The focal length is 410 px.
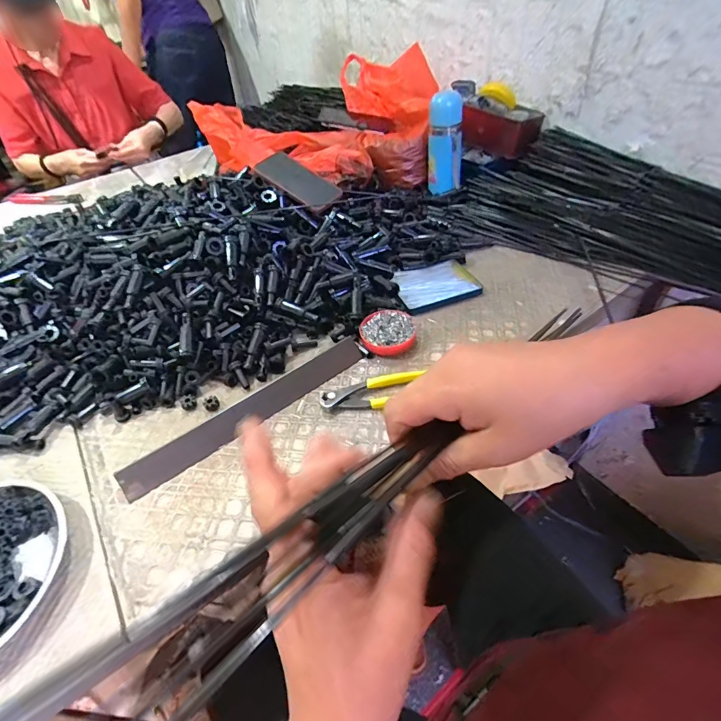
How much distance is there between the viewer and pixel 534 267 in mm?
699

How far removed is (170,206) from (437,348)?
0.542 m

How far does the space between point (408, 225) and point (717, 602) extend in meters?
0.682

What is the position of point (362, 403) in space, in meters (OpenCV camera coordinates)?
(0.003, 0.052, 0.495)

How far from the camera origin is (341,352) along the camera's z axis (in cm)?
57.4

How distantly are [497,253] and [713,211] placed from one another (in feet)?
1.125

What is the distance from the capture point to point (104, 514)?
43.0cm

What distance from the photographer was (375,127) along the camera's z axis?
3.700 ft

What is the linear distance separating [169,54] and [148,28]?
0.351 feet

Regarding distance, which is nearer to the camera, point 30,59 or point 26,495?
point 26,495

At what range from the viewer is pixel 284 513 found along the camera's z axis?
0.597ft

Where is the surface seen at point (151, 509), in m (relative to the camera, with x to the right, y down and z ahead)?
(-0.221, 0.158, 0.429)

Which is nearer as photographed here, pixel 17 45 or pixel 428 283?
pixel 428 283

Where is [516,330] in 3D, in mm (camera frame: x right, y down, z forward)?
(221, -43, 575)

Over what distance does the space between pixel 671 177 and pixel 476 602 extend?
2.678 feet

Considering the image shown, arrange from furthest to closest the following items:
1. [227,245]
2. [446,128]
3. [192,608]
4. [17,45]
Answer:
[17,45]
[446,128]
[227,245]
[192,608]

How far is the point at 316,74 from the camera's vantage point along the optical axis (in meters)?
1.666

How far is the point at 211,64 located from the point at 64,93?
79.0cm

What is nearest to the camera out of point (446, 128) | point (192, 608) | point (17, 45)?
point (192, 608)

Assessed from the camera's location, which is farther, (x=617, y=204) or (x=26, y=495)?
(x=617, y=204)

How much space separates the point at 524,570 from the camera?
533 millimetres

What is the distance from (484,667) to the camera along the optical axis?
1.214 ft

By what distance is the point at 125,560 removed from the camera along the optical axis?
392mm
